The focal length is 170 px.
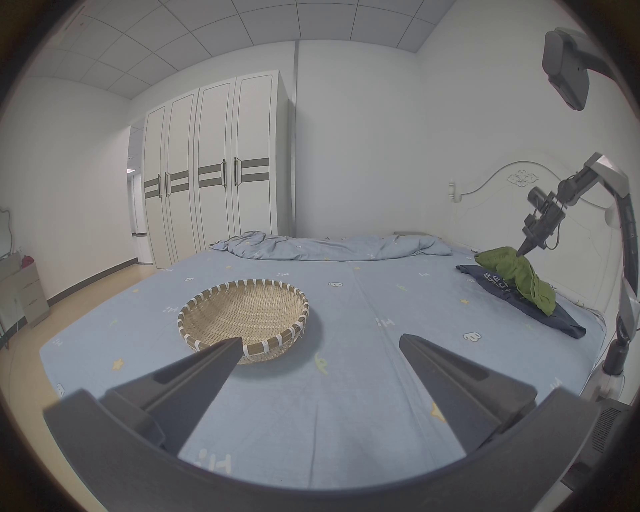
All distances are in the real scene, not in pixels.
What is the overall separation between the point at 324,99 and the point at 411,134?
1030 mm

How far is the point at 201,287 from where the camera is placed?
558 millimetres

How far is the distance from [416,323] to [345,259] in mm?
529

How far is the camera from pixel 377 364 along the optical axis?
0.929ft

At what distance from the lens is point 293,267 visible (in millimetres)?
778

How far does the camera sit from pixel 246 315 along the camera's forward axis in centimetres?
41.3

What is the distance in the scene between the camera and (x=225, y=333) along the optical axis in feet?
1.10

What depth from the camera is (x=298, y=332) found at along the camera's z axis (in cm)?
29.5

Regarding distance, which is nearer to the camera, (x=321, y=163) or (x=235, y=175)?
(x=235, y=175)

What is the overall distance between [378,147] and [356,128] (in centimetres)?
30.5

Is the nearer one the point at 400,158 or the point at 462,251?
the point at 462,251

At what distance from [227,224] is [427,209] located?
2069 mm

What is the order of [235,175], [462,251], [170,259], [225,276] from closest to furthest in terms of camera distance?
1. [225,276]
2. [462,251]
3. [235,175]
4. [170,259]

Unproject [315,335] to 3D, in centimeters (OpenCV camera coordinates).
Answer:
(-1.3, 17.6, 36.6)

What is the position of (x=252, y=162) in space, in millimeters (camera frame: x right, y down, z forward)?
(-549, -748, 1226)

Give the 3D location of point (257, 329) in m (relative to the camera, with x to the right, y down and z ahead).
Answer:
(-0.148, 0.169, 0.370)

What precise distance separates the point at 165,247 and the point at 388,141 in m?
2.62

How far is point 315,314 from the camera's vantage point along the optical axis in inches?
17.49

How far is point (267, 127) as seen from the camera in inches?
45.07

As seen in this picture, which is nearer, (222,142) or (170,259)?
(222,142)

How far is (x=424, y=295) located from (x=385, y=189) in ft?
5.07

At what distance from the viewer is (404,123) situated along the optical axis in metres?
1.51

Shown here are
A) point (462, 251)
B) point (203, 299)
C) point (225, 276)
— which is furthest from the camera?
point (462, 251)
